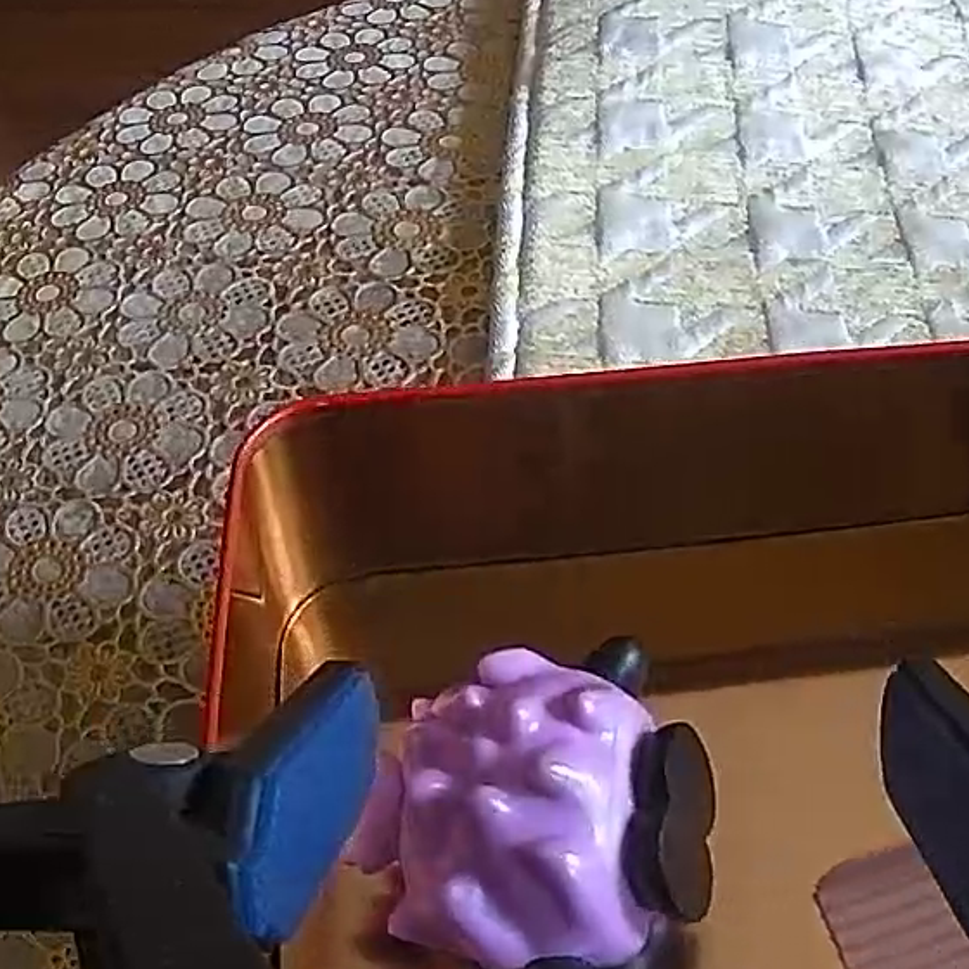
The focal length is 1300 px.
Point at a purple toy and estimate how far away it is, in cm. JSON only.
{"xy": [544, 822], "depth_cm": 17.7}
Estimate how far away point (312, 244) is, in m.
0.362
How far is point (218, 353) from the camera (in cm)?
32.9
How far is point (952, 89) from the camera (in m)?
0.418
